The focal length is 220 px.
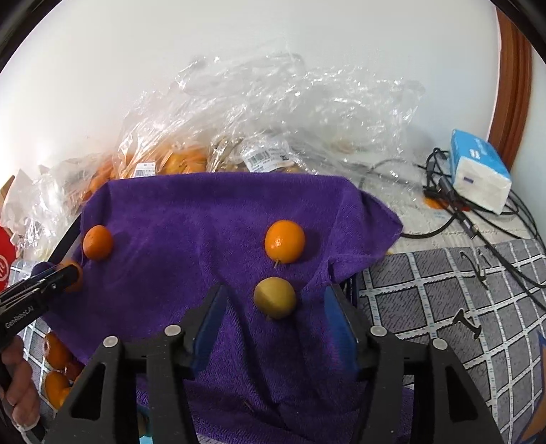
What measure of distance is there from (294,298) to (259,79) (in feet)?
0.897

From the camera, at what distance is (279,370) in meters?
0.112

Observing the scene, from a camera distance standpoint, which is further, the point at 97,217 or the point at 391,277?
the point at 97,217

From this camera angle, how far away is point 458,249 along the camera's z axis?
15.3 cm

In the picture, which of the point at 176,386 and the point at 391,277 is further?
the point at 391,277

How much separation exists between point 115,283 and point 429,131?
1.622ft

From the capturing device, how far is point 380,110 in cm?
21.5

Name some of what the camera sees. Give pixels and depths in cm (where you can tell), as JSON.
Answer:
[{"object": "purple towel", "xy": [200, 217], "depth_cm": 21.7}, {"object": "yellow-brown fruit", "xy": [275, 298], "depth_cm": 12.8}, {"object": "blue tissue pack", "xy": [480, 178]}]

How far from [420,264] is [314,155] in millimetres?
153

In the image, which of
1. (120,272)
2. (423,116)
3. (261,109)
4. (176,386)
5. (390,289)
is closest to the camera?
(176,386)

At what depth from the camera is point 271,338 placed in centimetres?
12.8

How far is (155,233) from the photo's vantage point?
210mm

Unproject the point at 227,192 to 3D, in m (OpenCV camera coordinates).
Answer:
(-0.046, -0.030, 0.217)

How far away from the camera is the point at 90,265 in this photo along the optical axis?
18.4 cm

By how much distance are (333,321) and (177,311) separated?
0.388 ft

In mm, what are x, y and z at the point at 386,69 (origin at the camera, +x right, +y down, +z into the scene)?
(168, -232, 240)

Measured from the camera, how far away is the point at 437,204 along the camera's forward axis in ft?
0.680

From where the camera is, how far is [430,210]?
20.0cm
